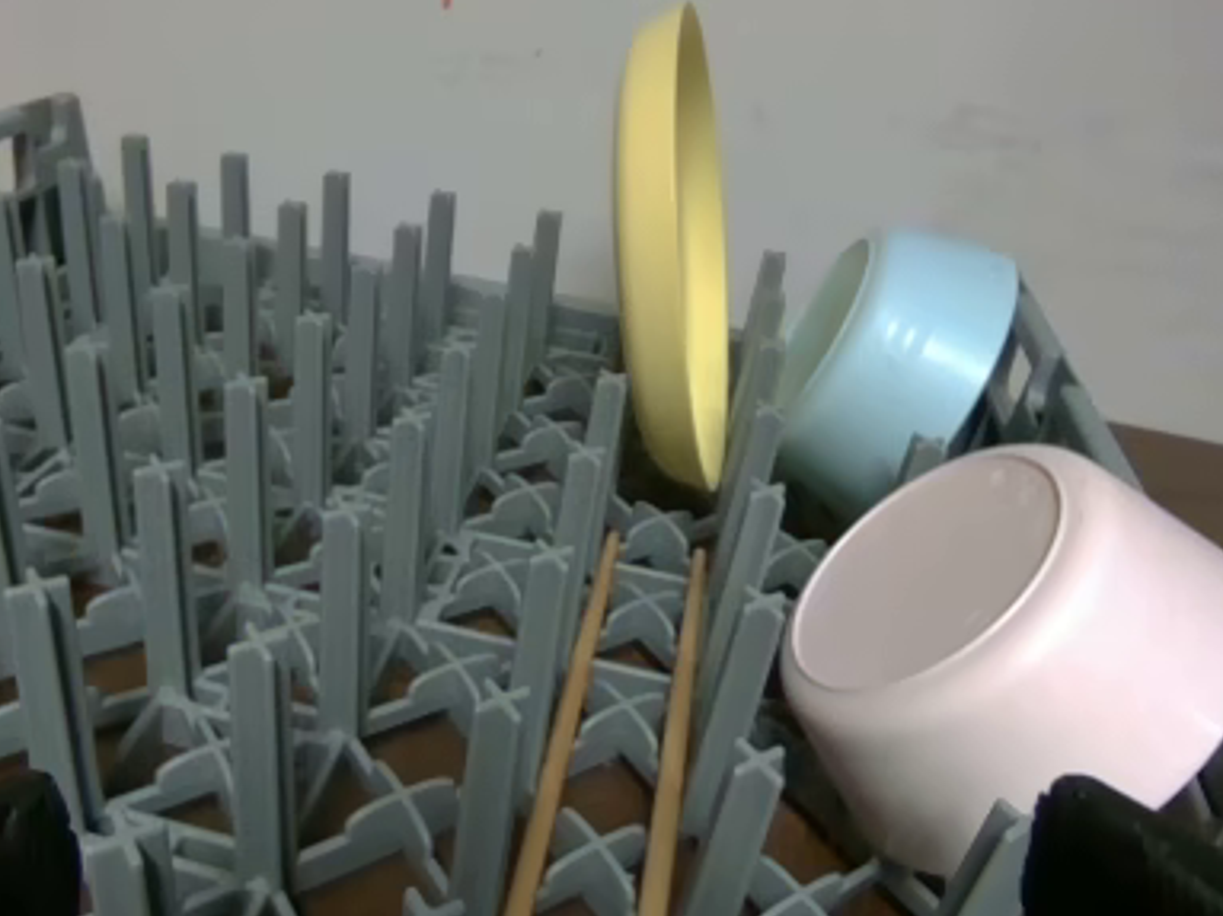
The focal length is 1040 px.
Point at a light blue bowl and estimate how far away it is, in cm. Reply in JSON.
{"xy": [895, 346], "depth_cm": 35.5}
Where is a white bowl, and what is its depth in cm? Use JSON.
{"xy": [1023, 639], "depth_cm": 22.4}
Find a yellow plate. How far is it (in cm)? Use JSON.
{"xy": [668, 164], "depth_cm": 32.0}
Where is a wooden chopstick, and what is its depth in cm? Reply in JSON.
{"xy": [518, 904], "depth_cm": 25.0}
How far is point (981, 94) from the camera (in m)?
0.52
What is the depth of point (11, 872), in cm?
8.8
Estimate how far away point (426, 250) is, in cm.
51.8
